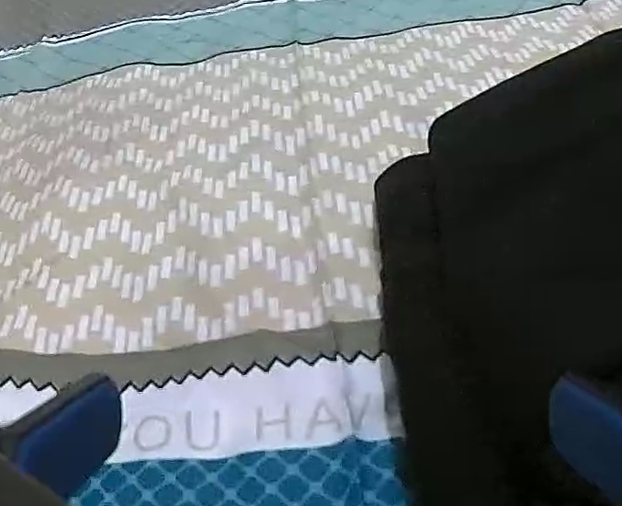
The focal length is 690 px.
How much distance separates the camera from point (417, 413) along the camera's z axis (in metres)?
0.23

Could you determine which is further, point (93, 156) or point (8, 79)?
point (8, 79)

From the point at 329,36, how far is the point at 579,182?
311 mm

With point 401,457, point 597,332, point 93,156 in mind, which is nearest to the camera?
point 597,332

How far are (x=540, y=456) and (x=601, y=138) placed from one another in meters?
0.14

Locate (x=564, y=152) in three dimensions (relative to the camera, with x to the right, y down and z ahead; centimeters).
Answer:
(9.8, -3.9, 25.3)

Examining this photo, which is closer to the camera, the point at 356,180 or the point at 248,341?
the point at 248,341

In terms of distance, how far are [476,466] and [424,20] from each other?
0.38 metres

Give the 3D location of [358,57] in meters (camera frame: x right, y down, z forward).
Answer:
(0.033, -0.137, 0.470)

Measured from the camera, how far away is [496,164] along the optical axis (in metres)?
0.26

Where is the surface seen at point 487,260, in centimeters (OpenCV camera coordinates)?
(5.8, 0.3, 22.3)

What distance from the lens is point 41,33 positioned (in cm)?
58.0

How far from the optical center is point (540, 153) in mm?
258

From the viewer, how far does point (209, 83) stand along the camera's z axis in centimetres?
47.1

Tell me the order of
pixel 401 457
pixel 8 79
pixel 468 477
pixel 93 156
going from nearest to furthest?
pixel 468 477, pixel 401 457, pixel 93 156, pixel 8 79

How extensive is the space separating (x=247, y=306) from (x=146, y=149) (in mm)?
161

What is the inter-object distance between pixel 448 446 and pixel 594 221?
88mm

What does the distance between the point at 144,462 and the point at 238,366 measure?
0.191 feet

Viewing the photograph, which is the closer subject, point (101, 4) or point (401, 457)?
point (401, 457)

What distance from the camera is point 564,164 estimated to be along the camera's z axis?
24.7 centimetres

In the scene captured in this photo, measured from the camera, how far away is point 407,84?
438 millimetres

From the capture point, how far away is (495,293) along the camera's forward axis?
0.21 m

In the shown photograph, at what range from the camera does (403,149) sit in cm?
38.9
